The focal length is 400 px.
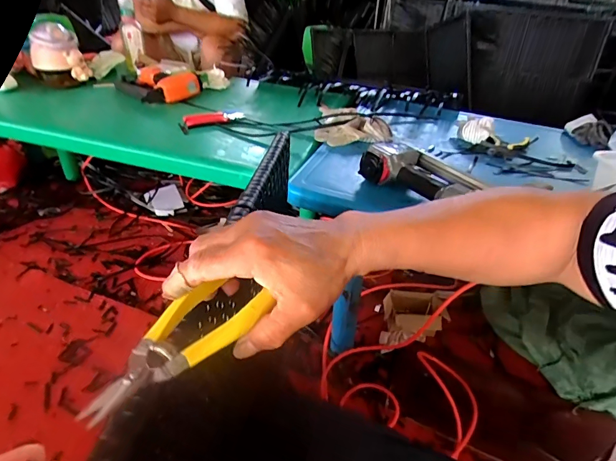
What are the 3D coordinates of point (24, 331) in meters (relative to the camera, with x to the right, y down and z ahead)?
(-0.716, 0.255, 1.006)

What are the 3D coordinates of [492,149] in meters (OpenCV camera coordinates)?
(0.390, -0.171, 0.842)

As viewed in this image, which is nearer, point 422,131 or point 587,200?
point 587,200

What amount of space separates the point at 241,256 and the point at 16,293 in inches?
46.52

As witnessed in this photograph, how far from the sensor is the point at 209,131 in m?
0.890

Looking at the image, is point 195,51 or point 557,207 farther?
point 195,51

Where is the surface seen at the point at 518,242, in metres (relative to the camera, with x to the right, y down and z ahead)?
(0.157, 0.009, 0.297)

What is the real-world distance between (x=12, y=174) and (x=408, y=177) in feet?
5.113

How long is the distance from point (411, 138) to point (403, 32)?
81.6 centimetres

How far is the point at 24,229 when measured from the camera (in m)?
1.379

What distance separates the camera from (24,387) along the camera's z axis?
90.0 cm

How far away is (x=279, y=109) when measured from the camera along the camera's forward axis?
1034 millimetres

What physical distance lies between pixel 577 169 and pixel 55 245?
1492 millimetres

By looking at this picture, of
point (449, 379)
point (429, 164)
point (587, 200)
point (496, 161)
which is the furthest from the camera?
point (449, 379)

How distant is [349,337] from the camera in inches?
41.05

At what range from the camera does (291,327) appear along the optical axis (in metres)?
0.244

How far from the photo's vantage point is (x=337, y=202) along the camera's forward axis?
689mm

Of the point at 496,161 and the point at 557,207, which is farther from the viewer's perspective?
the point at 496,161

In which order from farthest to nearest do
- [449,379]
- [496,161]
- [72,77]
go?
1. [72,77]
2. [449,379]
3. [496,161]

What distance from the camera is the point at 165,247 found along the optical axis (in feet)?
4.309

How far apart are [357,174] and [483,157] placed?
290mm

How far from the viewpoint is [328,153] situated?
0.801 meters

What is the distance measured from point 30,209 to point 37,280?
46.5cm
